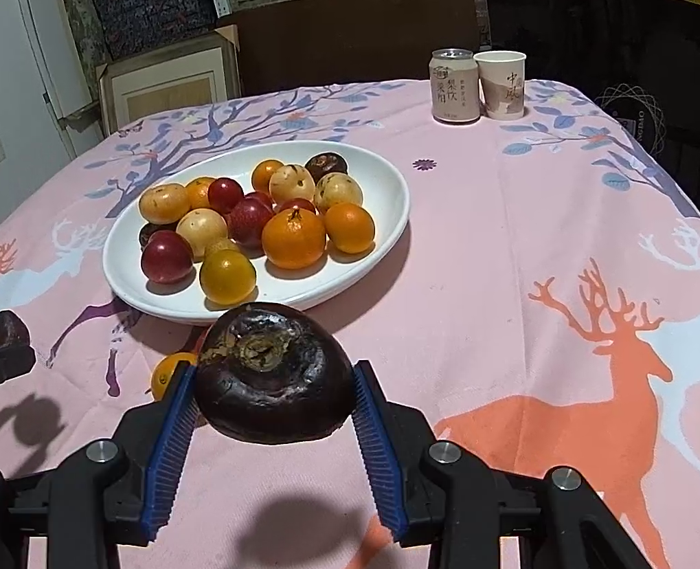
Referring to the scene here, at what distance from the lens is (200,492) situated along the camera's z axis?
0.188 meters

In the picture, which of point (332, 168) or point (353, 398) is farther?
point (332, 168)

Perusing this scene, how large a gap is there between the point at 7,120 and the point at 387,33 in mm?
1378

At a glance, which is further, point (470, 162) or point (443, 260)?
point (470, 162)

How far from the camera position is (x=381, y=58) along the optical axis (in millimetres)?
1258

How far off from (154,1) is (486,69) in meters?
1.492

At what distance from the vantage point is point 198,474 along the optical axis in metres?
0.196

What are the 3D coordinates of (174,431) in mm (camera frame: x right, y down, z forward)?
(-39, 35, 88)

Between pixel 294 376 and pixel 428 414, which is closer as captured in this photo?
pixel 294 376

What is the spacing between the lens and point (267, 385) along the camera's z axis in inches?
4.25

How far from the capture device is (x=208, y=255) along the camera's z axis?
27.7 cm

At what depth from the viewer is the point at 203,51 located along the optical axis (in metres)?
1.277

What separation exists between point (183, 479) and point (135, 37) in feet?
5.956

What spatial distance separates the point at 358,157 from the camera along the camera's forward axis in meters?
0.390

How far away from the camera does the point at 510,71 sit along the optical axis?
460mm

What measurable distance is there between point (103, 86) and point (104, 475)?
1828 mm

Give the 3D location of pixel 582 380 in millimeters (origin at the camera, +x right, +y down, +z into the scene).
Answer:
(137, 55, 215)

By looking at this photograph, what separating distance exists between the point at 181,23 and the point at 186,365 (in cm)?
170.7

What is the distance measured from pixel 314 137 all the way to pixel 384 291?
1.005 feet

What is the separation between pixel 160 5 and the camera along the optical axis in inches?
50.60

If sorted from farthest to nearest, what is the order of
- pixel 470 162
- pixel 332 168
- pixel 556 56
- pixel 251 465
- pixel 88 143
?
pixel 88 143, pixel 556 56, pixel 470 162, pixel 332 168, pixel 251 465

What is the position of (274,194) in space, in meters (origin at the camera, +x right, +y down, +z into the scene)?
(-0.064, -0.077, 0.352)

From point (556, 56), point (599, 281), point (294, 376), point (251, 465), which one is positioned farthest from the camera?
point (556, 56)
